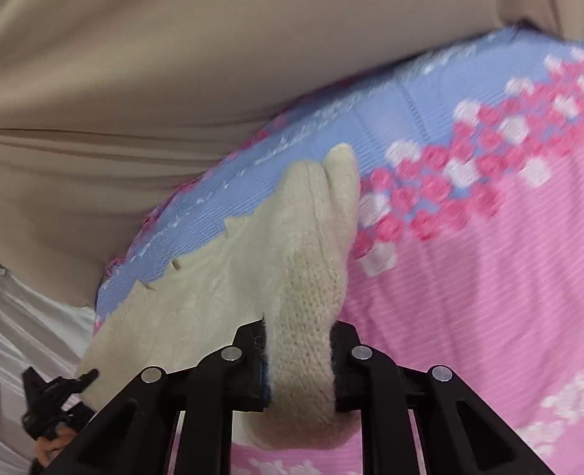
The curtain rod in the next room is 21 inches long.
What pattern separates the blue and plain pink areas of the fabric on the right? Pink and white flowers
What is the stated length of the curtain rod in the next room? 21 inches
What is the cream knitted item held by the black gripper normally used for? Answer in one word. Wearing
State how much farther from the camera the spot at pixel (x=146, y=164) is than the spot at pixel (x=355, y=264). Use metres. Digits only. 0.209
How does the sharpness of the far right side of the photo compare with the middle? The far right side looks blurrier than the middle.
